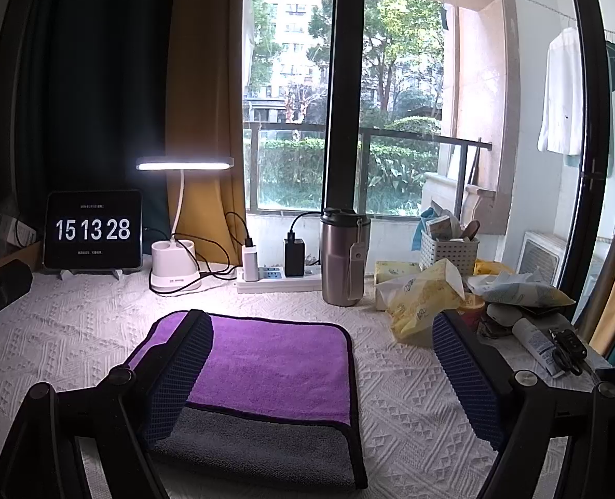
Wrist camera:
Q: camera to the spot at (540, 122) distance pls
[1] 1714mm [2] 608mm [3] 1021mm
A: [1]
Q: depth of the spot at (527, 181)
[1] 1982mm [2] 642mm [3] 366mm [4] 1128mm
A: [1]
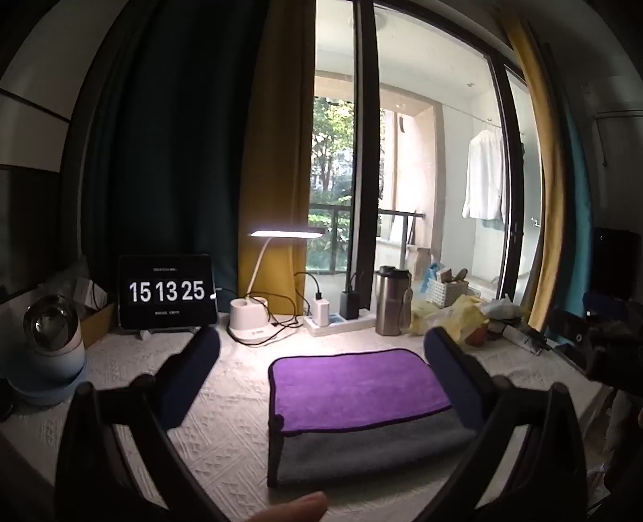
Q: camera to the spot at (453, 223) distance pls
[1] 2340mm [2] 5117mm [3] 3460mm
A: [1]
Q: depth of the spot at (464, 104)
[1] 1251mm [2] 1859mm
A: [2]
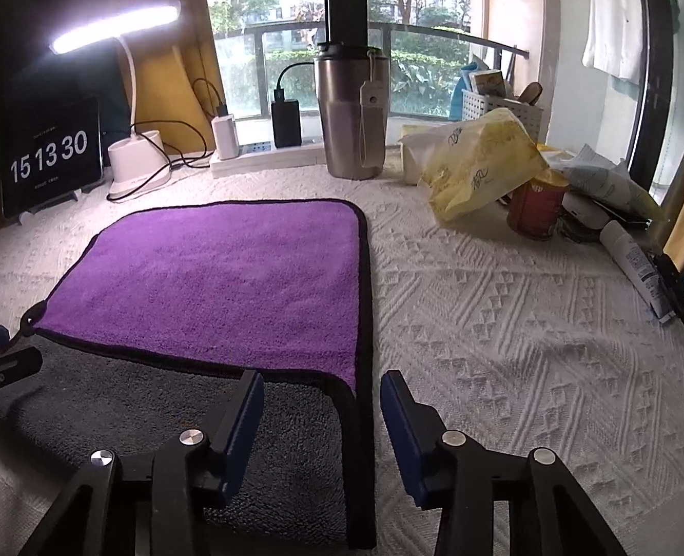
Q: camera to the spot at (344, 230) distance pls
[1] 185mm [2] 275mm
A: [2]
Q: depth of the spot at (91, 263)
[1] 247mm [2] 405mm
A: [1]
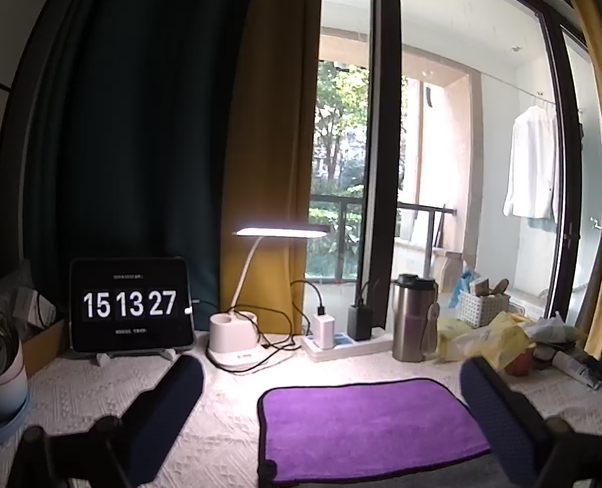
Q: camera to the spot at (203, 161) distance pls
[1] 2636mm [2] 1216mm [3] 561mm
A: [3]
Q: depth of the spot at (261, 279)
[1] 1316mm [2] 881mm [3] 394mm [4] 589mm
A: [4]
